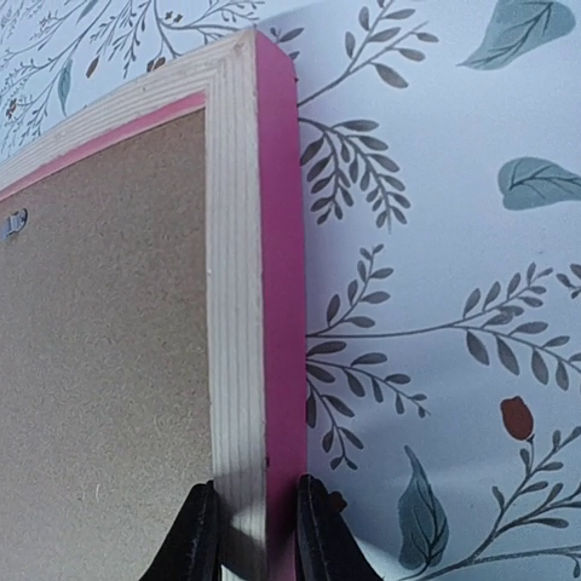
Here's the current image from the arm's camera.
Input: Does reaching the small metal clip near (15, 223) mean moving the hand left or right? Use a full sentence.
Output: For alignment with the small metal clip near (15, 223), the direction of travel is left.
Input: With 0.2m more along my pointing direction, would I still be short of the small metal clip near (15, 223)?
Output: no
